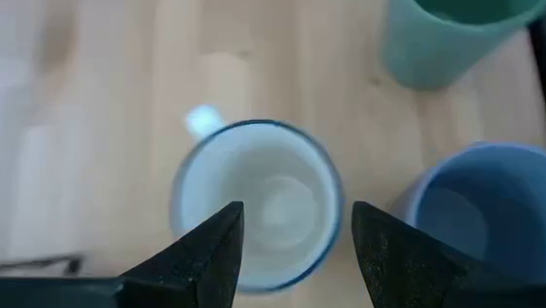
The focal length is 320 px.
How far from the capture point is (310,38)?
0.303 metres

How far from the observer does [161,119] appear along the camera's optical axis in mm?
307

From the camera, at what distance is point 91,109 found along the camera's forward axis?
323 millimetres

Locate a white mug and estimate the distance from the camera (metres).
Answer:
[257,203], 0.268 metres

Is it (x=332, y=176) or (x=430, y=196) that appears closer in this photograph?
(x=332, y=176)

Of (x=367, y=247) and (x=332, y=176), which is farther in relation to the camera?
(x=332, y=176)

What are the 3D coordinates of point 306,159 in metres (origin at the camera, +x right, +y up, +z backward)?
(0.018, -0.003, -0.172)

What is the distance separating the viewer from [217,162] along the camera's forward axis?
17.9 cm

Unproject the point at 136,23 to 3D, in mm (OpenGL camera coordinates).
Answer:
(-148, 141, -339)

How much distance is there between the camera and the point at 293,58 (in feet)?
0.987

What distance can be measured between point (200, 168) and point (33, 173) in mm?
249

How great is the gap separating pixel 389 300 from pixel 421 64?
0.199m

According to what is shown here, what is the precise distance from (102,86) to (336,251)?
285 mm

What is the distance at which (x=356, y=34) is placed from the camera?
29.7 cm

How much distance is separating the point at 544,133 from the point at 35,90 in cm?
48.9

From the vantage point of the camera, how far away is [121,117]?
1.033 ft

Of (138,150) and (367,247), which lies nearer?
(367,247)

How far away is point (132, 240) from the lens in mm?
283
